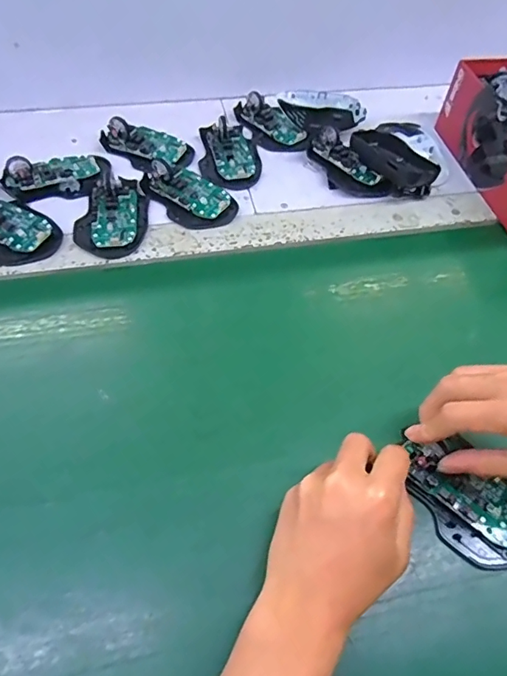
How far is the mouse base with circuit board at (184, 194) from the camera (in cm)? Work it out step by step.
Opposite edges: (145, 174), (230, 222)
True size ≈ 10.9 cm
Size in pixels = √((230 - 145)² + (222 - 174)²) = 98 px
Focal length ≈ 470 px
Depth = focal length · true size / size in pixels = 470 · 10.9 / 98 = 52.3 cm
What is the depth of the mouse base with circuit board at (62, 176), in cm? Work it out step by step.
Opposite edges: (2, 172), (109, 172)
True size ≈ 12.1 cm
Size in pixels = 109 - 2 = 107 px
Depth = focal length · true size / size in pixels = 470 · 12.1 / 107 = 53.1 cm
